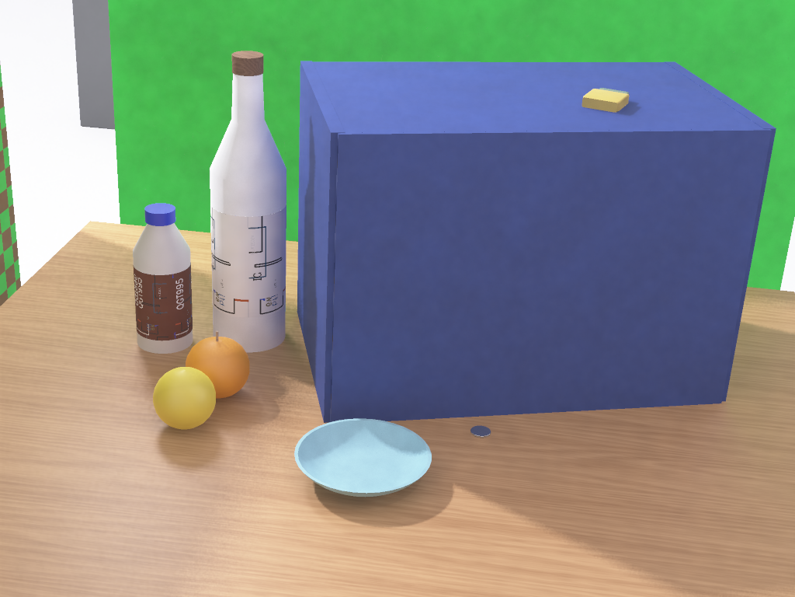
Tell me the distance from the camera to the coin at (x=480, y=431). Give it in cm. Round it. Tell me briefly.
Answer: 113 centimeters from the camera.
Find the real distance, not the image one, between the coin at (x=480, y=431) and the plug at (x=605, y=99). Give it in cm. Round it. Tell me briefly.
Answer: Straight line: 33 centimeters.
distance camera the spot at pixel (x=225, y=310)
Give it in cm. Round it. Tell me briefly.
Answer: 124 centimeters or so.
